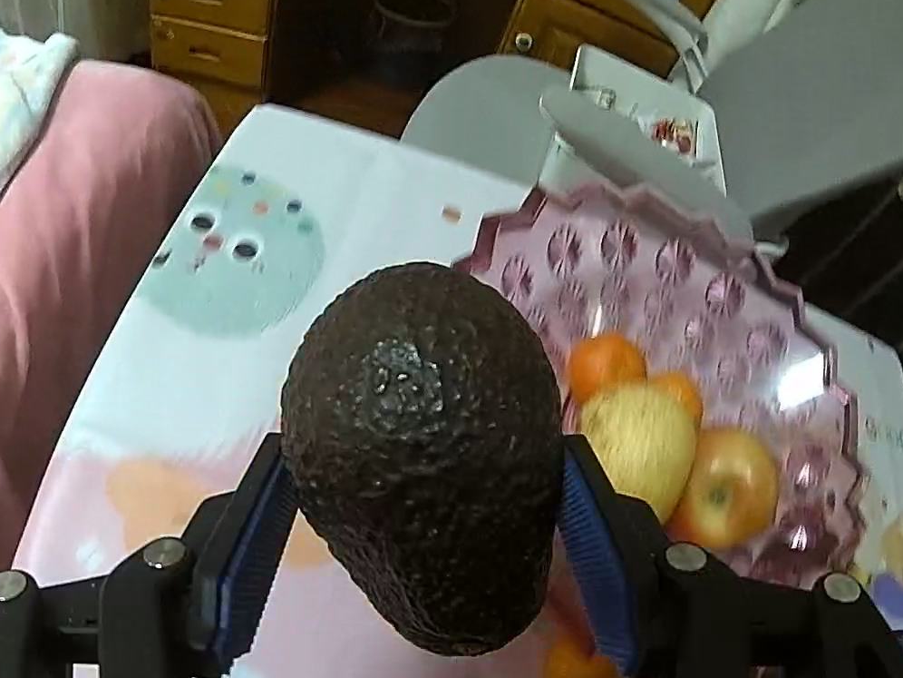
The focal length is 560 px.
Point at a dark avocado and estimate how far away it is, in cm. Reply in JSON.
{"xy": [418, 405], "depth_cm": 8.7}
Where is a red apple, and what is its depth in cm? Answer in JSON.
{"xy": [730, 495], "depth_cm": 23.4}
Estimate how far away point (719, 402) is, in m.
0.32
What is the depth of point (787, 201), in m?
0.48
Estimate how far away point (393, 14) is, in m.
1.33
